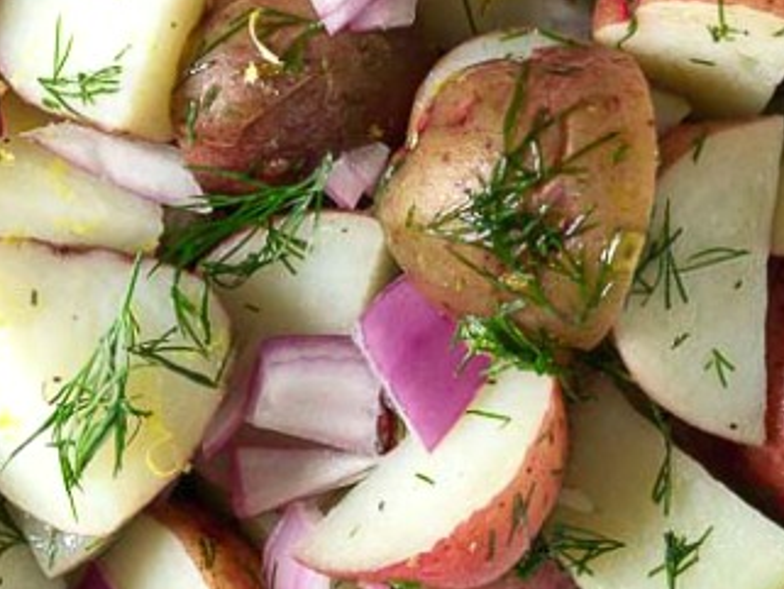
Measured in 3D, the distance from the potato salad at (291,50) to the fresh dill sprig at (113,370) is 5.1 centimeters.
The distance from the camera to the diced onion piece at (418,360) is 46.2 centimeters.
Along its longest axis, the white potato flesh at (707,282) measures 4.1 centimeters.
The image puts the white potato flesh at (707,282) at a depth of 45.7 centimeters.
